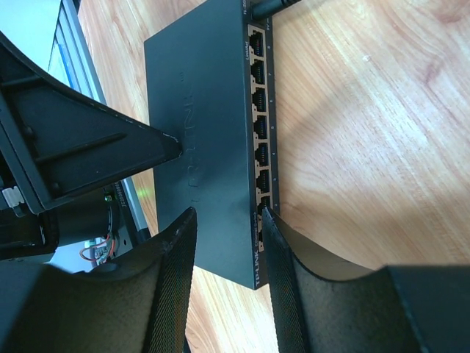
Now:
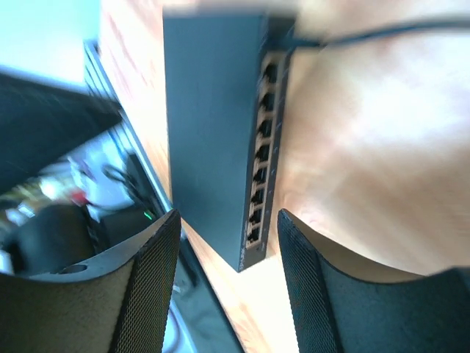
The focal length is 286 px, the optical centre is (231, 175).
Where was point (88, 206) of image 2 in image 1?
hidden
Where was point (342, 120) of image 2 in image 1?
[363, 142]
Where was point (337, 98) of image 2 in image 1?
[363, 119]
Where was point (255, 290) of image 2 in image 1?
[217, 300]
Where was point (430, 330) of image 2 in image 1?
on the gripper
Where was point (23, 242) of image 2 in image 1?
out of view
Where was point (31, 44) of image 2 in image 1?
out of view
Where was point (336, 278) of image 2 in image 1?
on the gripper
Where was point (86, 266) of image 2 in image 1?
on the gripper
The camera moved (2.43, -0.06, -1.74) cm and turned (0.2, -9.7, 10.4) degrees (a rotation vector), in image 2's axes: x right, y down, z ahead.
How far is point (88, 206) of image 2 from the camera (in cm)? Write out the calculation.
Match in image 1: hidden, so can't triangulate
Depth by eye ≈ 32.2 cm
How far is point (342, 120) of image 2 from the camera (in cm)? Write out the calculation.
Match in image 1: (363, 142)
Lens distortion: small
Without the rotation = (363, 142) rotated by (-0.2, 9.7, -10.4) degrees = (418, 110)
Disparity in x = 418 - 342 = 76 px
Pixels from centre = 418 - 231 = 187 px
Depth = (focal length · move right - pixels from centre · move ahead) / disparity = (286 · 2.43 - 187 · (-1.74)) / 76 = (694.98 - (-325.38)) / 76 = 1020.36 / 76 = 13.4 cm
